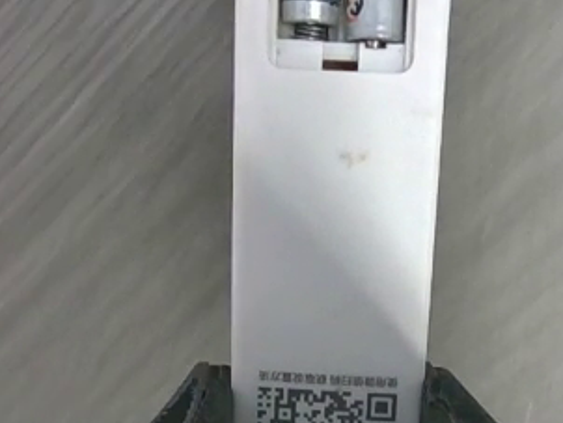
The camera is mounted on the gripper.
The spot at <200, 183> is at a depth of 17.9 centimeters.
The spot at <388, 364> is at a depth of 12.3 centimeters.
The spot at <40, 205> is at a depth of 18.7 centimeters.
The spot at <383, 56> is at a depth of 11.8 centimeters.
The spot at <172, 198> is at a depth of 18.1 centimeters.
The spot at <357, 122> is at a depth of 11.9 centimeters.
